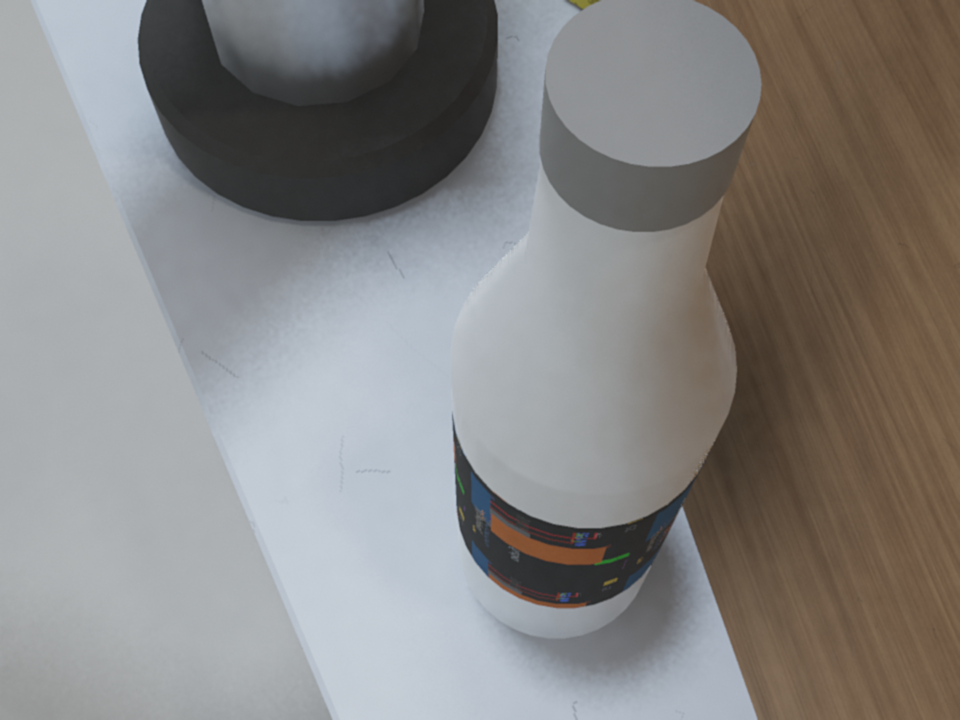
For the bottle at pixel (602, 320) and point (736, 534), whose distance to the camera is larger?
1: point (736, 534)
2: the bottle at pixel (602, 320)
1: point (736, 534)
Where along the depth axis is point (205, 6), counting from the camera?
1: 186 millimetres
2: 383 millimetres
2: 383 millimetres
Looking at this photo, what's the depth of point (471, 332)?
1: 61 millimetres
2: 97 millimetres
3: 152 millimetres
4: 239 millimetres
4: 239 millimetres
What's farther from the viewpoint: point (528, 619) or point (3, 643)?
1: point (528, 619)
2: point (3, 643)
2: point (3, 643)
I'd like the distance from the camera to point (771, 280).
1: 60 millimetres
2: 124 millimetres
3: 29 millimetres
4: 259 millimetres
4: 259 millimetres
